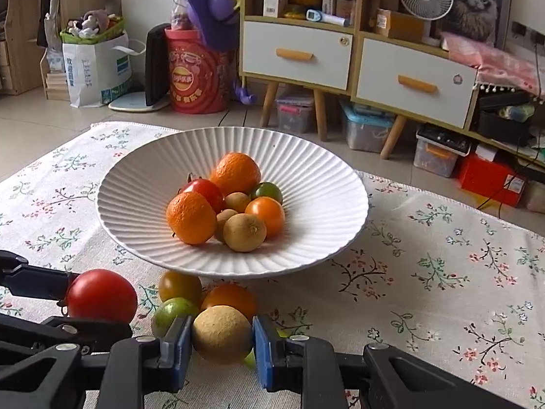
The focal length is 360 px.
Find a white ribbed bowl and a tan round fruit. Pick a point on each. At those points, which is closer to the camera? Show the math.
White ribbed bowl: at (326, 200), depth: about 27.7 cm
Tan round fruit: at (220, 328), depth: about 12.4 cm
Compare the depths: 12.4 < 27.7
Closer: tan round fruit
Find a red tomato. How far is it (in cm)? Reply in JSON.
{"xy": [98, 293], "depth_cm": 17.9}
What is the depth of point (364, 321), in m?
0.213
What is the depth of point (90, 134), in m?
0.449
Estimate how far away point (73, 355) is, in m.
0.083
